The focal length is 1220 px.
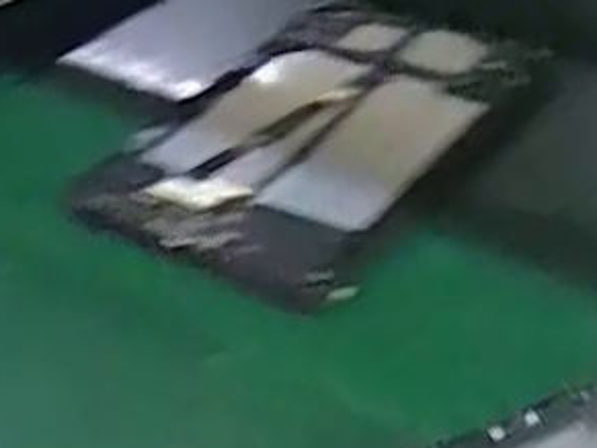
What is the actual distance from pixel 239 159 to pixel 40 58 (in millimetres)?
204

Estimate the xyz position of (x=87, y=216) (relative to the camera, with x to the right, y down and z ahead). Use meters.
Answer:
(-0.101, -0.004, 0.584)

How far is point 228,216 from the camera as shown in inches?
22.28

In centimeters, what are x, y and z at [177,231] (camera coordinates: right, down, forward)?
(-5.7, 0.3, 57.0)

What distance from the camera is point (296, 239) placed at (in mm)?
546

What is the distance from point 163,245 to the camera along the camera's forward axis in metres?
0.563

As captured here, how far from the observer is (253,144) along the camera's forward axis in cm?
62.6

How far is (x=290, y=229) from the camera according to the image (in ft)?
1.798

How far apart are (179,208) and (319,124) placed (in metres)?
0.096

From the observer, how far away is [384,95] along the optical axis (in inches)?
25.73

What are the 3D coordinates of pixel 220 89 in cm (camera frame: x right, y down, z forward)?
(-4.3, -7.4, 66.7)

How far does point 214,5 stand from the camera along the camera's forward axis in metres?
0.822

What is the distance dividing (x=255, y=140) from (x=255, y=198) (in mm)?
59

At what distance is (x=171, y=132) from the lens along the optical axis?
0.636 metres

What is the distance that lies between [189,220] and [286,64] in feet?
0.477

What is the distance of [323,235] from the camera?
0.546 m
